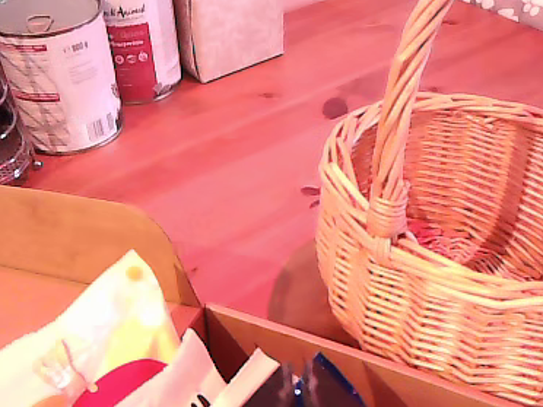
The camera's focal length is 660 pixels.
Q1. dist the spot at pixel (67, 130) to the red-and-orange pouch near (48, 393)?
A1. 35.3 cm.

Q2. How far do you reckon the spot at pixel (524, 199) is from the spot at pixel (339, 282)?
A2. 16.4 cm.

Q3. depth from camera for the red-and-orange pouch near (48, 393)
A3. 27.1 cm.

Q4. Please compare the spot at pixel (339, 282) and the spot at pixel (67, 130) and say which is nearer to the camera.
A4. The spot at pixel (339, 282).

Q5. Estimate depth: the spot at pixel (337, 193).
A5. 36.3 cm.

Q6. From this vantage point, how far off is the spot at pixel (524, 199)?
A6. 45.2 cm.

